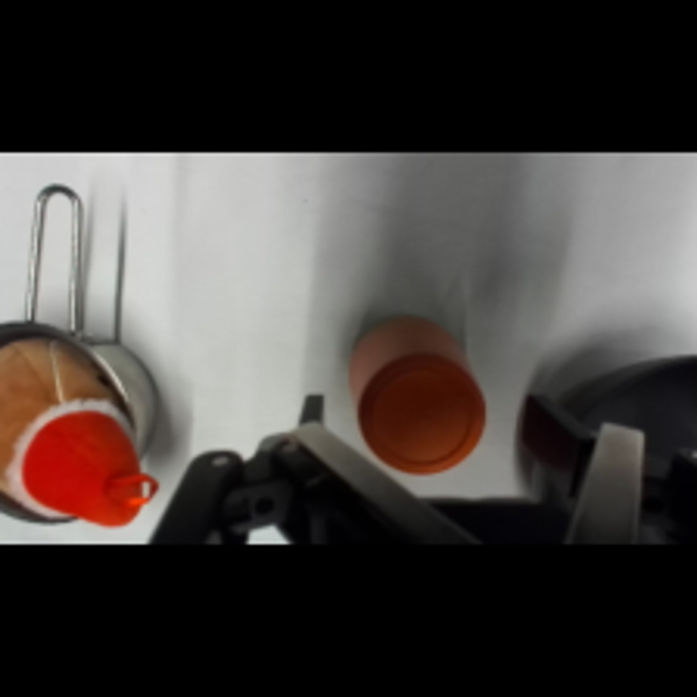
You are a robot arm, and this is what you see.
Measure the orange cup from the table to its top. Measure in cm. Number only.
9.5
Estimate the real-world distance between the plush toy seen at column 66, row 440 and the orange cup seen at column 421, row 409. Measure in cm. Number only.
18.2
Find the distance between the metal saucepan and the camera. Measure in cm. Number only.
24.3
